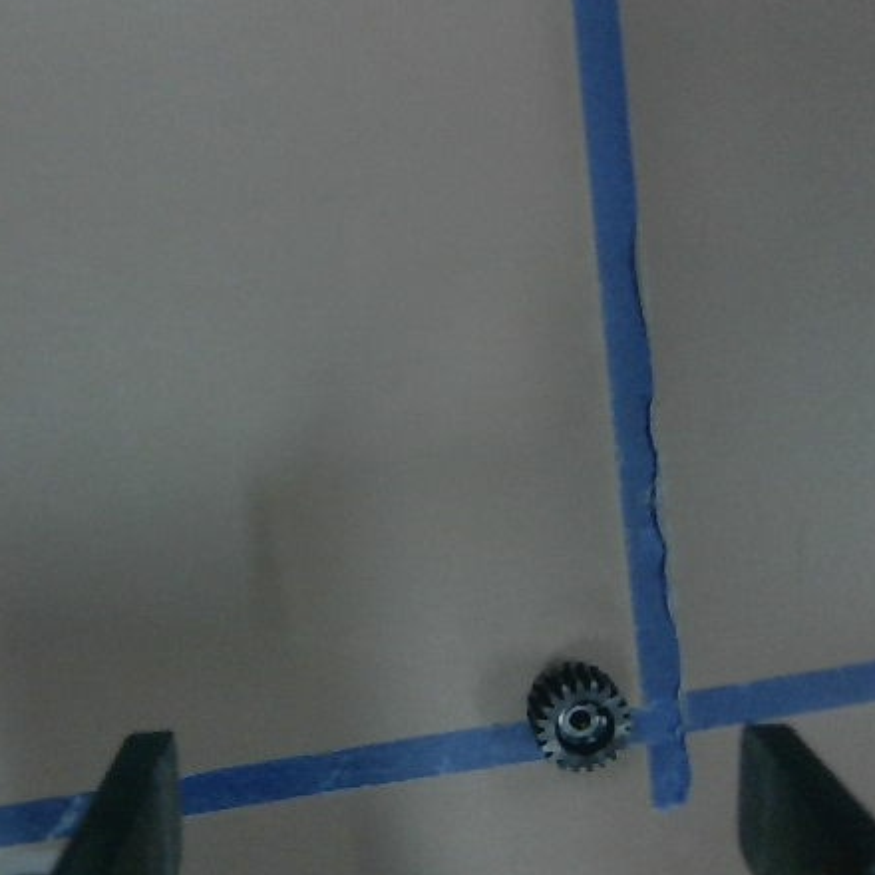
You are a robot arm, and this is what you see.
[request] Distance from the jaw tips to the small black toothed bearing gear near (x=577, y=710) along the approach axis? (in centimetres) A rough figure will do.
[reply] About 5 cm
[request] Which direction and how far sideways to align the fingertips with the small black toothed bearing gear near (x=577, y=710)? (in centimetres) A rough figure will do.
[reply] 3 cm right
